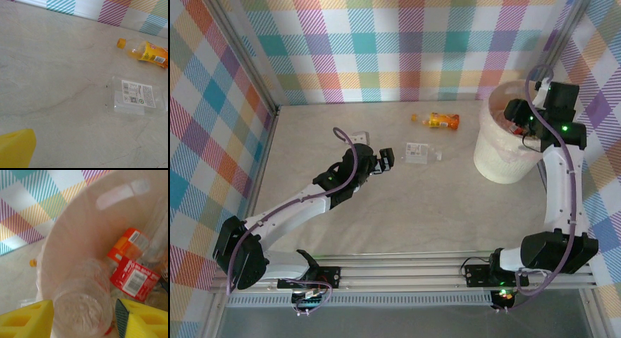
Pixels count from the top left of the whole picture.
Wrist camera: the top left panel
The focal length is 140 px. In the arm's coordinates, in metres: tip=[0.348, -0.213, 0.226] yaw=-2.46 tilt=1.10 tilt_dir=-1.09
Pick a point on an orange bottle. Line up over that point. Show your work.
Orange bottle: pixel (153, 54)
Spot straight below the gripper: (64, 163)
Offset right in the image ≈ 0.218 m
Offset up in the image ≈ 0.293 m
Image right, in the arm's axes = (cos(yaw), sin(yaw)) = (cos(-2.46), sin(-2.46)) = (-0.777, -0.630)
Image up, in the arm's axes = (-sin(yaw), cos(yaw)) = (0.630, -0.777)
Move = offset right × image right + offset up × image up = 0.218 × (-0.777, -0.630) + 0.293 × (0.630, -0.777) = (0.015, -0.365) m
Goal = tip + move = (0.348, -0.213) + (0.015, -0.365) = (0.363, -0.578) m
Distance to move = √(0.015² + (-0.365)²) = 0.365 m
Lined up already (within 0.02 m)? 0.365 ≥ 0.02, so no
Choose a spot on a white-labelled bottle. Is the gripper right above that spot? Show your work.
White-labelled bottle: pixel (138, 99)
Spot straight below the gripper: (64, 163)
Offset right in the image ≈ 0.138 m
Offset up in the image ≈ 0.127 m
Image right, in the arm's axes = (cos(yaw), sin(yaw)) = (cos(-2.46), sin(-2.46)) = (-0.777, -0.630)
Image up, in the arm's axes = (-sin(yaw), cos(yaw)) = (0.630, -0.777)
Move = offset right × image right + offset up × image up = 0.138 × (-0.777, -0.630) + 0.127 × (0.630, -0.777) = (-0.027, -0.186) m
Goal = tip + move = (0.348, -0.213) + (-0.027, -0.186) = (0.321, -0.399) m
Distance to move = √((-0.027)² + (-0.186)²) = 0.188 m
Lined up (within 0.02 m)? 0.188 ≥ 0.02, so no
